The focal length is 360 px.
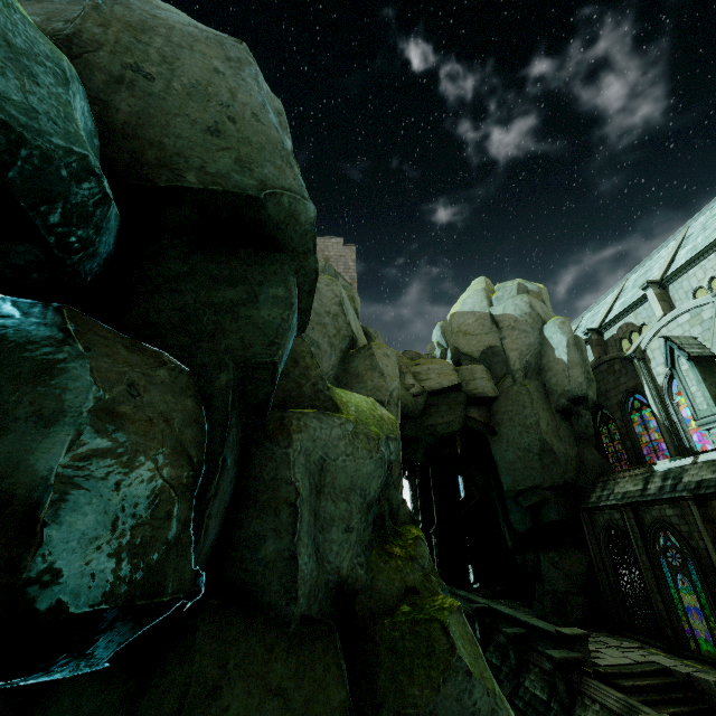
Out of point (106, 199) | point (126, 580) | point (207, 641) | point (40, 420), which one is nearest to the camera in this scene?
point (40, 420)

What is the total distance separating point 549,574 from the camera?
65.7 ft

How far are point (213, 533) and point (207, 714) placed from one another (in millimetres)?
1657

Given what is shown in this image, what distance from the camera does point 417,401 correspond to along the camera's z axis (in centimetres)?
2234

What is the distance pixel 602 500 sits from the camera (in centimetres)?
1894

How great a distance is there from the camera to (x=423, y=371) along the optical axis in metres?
23.8

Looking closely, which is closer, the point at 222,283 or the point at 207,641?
the point at 207,641

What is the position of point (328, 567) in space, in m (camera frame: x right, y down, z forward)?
(-0.45, 3.20, 5.47)

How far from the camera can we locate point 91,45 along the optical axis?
431 centimetres

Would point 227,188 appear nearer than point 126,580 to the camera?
No

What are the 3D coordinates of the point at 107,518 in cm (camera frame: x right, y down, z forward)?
(-207, 133, 297)

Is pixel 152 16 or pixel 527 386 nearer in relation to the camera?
pixel 152 16

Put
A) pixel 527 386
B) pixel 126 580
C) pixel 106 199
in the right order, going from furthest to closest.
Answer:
pixel 527 386 → pixel 106 199 → pixel 126 580

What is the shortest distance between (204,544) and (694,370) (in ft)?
56.2

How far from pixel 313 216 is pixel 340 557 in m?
5.54

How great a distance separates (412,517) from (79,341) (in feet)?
25.0

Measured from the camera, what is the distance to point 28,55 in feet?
10.0

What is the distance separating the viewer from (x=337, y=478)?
232 inches

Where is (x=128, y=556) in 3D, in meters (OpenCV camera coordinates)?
(-2.00, 1.73, 3.12)

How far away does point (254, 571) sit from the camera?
15.2 feet

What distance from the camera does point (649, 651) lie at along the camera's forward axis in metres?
15.1

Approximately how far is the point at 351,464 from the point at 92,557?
3.88m

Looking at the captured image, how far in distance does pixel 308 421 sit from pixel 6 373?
3679 mm
